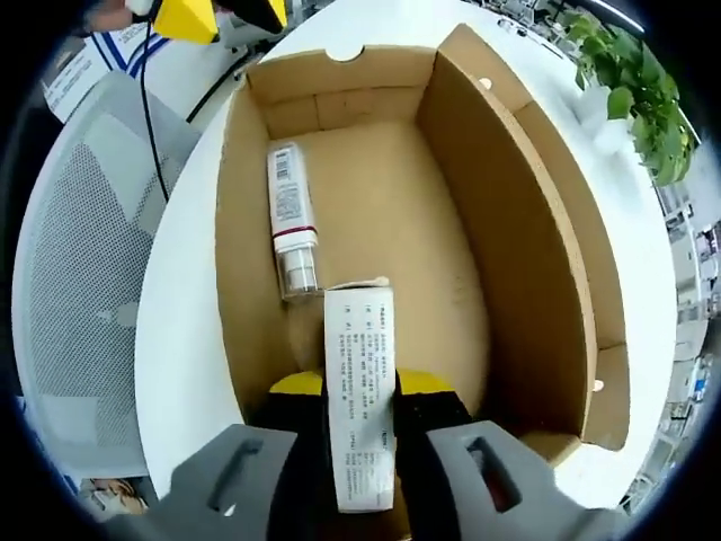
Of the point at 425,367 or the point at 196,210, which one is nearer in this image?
the point at 425,367

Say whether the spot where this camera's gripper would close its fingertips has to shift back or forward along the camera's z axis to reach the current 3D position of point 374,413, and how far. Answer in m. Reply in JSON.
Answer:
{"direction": "back", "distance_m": 0.045}

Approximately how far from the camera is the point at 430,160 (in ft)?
0.637

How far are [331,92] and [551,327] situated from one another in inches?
8.93

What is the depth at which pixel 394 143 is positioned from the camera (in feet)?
0.648

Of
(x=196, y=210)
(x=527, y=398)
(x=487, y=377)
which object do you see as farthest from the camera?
(x=196, y=210)

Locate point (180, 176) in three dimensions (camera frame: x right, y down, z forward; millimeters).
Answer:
(-198, -98, 190)

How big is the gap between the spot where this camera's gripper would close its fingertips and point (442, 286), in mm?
74

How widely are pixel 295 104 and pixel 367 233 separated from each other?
12.6 cm

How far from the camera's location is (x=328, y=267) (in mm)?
166

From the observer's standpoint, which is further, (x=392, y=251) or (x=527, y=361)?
(x=392, y=251)

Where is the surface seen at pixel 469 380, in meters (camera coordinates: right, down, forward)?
(0.080, 0.086, 0.150)

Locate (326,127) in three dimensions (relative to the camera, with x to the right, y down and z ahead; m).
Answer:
(-0.034, -0.130, 0.195)

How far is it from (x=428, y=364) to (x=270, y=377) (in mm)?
106

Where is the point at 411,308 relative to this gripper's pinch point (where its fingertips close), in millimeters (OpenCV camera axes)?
(24, -26, 35)

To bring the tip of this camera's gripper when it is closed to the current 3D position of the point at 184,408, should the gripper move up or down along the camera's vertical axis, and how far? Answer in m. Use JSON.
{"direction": "down", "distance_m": 0.071}

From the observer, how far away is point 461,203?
17.6 centimetres

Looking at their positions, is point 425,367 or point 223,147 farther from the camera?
point 425,367

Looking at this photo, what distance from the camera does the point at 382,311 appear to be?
3.69 inches

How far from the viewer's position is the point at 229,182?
97 mm

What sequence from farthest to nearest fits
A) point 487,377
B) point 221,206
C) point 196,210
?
point 196,210 > point 487,377 > point 221,206

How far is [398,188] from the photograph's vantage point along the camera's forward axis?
185 mm

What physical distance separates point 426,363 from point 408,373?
67 mm

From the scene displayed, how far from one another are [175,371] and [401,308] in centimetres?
20.2

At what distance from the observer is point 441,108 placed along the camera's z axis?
157mm

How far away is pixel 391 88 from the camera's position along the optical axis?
160 mm
